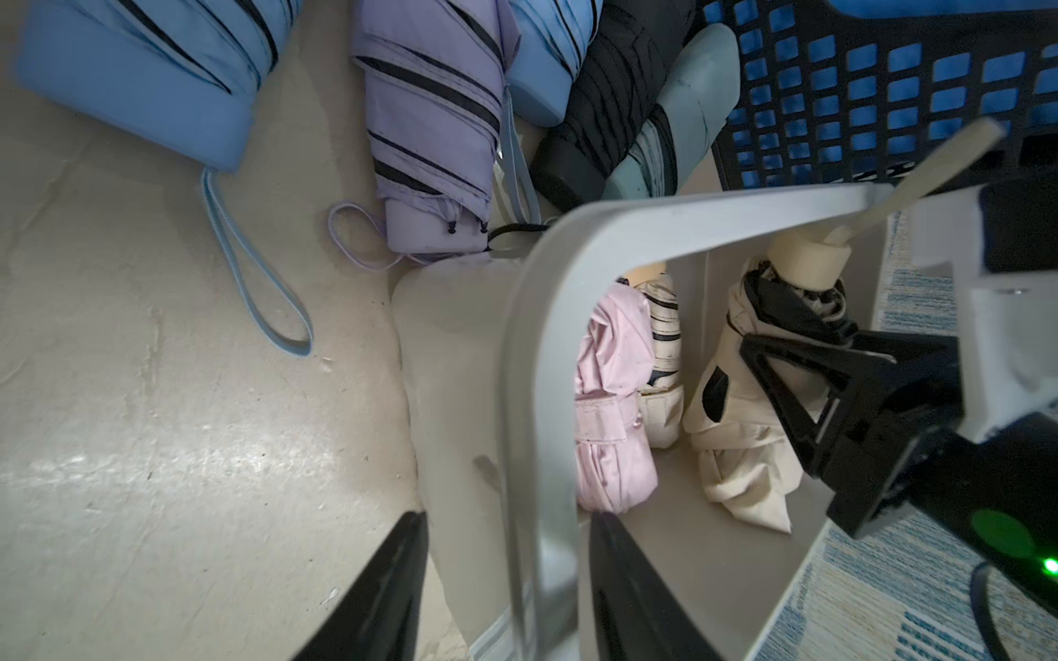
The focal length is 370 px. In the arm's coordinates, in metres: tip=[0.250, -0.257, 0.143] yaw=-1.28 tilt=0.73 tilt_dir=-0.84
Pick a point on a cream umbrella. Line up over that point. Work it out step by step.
Cream umbrella: at (739, 452)
Where the gripper would land: (360, 390)
Offset right in the picture ≈ 0.218 m
Offset up in the picture ≈ -0.064 m
Picture right, in the arm's axes = (cos(yaw), sin(yaw)) = (cos(-1.28), sin(-1.28)) = (0.287, -0.958)
Picture up, in the arm's axes = (-sin(yaw), cos(yaw)) = (0.958, 0.287)
Move = offset right * picture right + offset up * picture up = 0.218 * (0.287, -0.958) + (-0.064) * (0.958, 0.287) = (0.001, -0.227) m
Goal = tip + move = (0.250, -0.257) + (0.001, -0.227) = (0.251, -0.484) m
Distance to move = sqrt(0.001^2 + (-0.227)^2) = 0.227 m
Lined up before the move (within 0.02 m)? 0.227 >= 0.02, so no
